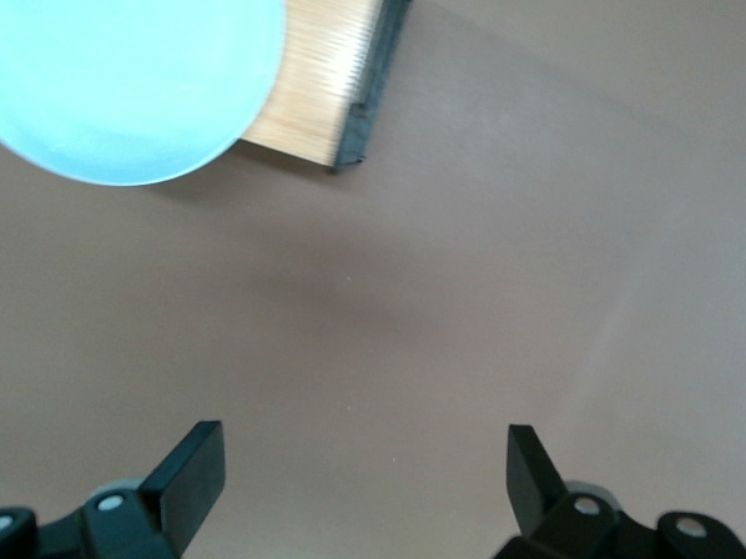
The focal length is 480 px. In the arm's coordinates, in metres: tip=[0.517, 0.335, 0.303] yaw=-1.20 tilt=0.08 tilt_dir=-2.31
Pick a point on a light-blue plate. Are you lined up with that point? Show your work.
Light-blue plate: at (140, 65)
Going straight down, the gripper lands at: (376, 264)
Offset right in the image ≈ -0.128 m
Offset up in the image ≈ 0.151 m
Image right, in the arm's axes = (cos(yaw), sin(yaw)) = (cos(-1.20), sin(-1.20)) = (0.362, -0.932)
Image up, in the arm's axes = (-sin(yaw), cos(yaw)) = (0.932, 0.362)
Move = offset right × image right + offset up × image up = -0.128 × (0.362, -0.932) + 0.151 × (0.932, 0.362) = (0.094, 0.174) m
Target = tip + move = (0.517, 0.335) + (0.094, 0.174) = (0.611, 0.509) m
Length of the move = √(0.094² + 0.174²) = 0.198 m
Lined up (within 0.02 m)? 0.198 ≥ 0.02, so no
